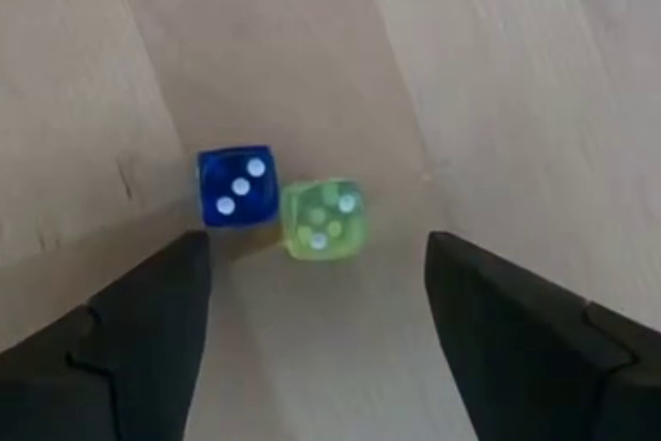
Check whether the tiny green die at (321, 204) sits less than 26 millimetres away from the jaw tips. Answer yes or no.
yes

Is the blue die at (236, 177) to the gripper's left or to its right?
left

